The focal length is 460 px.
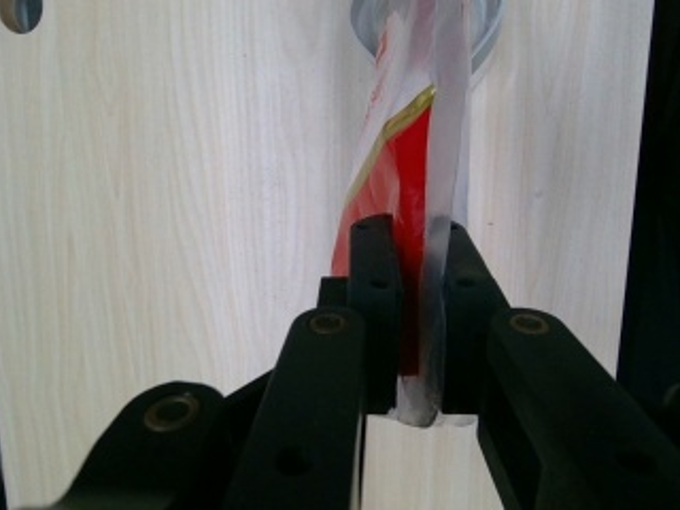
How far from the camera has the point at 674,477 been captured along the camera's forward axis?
0.04 m

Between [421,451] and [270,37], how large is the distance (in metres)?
0.36

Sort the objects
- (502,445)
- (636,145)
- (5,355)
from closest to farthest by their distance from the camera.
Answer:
(502,445)
(636,145)
(5,355)

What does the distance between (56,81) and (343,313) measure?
463mm

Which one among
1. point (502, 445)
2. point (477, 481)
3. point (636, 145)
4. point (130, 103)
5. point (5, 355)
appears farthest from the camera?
point (5, 355)

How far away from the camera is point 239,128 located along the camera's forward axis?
38.9 cm

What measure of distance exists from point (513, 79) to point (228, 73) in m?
0.23

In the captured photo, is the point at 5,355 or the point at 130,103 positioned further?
the point at 5,355

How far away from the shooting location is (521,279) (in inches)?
13.67

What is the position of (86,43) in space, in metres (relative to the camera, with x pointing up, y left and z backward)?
(0.185, 0.221, -0.415)

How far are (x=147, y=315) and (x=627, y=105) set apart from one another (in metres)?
0.44

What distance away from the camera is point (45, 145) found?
0.44m

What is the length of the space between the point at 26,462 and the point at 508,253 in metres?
0.54

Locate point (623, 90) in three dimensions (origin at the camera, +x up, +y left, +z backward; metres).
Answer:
(0.116, -0.201, -0.309)

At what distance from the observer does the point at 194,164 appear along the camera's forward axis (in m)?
0.41

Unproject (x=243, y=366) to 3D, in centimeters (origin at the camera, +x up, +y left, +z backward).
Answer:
(-10.1, 8.6, -42.3)

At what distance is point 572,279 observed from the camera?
0.34 meters

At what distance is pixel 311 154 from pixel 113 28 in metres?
0.21

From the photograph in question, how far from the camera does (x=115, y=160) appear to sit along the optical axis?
425 millimetres

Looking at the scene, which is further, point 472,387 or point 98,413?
point 98,413

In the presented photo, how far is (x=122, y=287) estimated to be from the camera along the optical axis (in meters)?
0.44

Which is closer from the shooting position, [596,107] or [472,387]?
[472,387]

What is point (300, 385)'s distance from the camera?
0.06m
